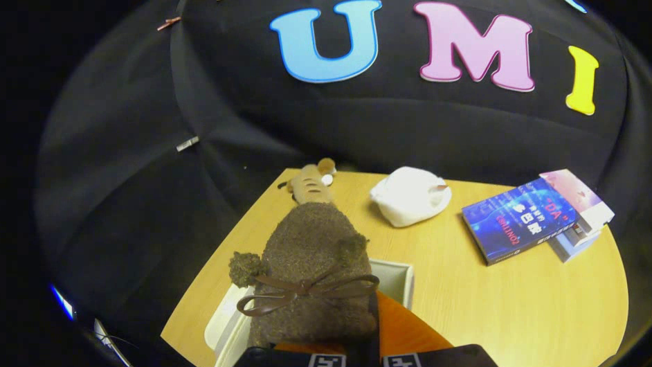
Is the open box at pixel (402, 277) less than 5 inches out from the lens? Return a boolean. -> false
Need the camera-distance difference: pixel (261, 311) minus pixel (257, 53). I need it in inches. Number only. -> -20.3
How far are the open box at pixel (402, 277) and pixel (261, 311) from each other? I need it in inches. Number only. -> 7.3
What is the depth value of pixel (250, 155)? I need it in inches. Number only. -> 35.0
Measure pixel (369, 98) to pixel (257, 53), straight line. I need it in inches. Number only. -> 16.9
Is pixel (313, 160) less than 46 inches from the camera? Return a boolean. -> true
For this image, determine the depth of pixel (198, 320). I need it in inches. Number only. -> 14.0
